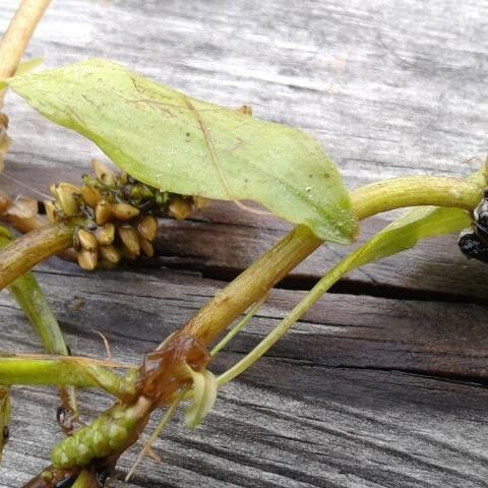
Tell me the distance between the pale green leaf underside @ (195, 144) and the seed cluster @ (114, 216).
-> 1.8 centimeters.
distance from camera to the thick green stem @ (310, 243)?
(A) 11.7 centimeters
(B) 24.2 centimeters
-> (A)
Say which is more distant from the camera: the pale green leaf underside or pixel (203, 260).
(A) the pale green leaf underside
(B) pixel (203, 260)
-> (B)
Pixel (119, 139) is how far from the camera?
(A) 11.4 centimeters
(B) 5.7 centimeters
-> (A)
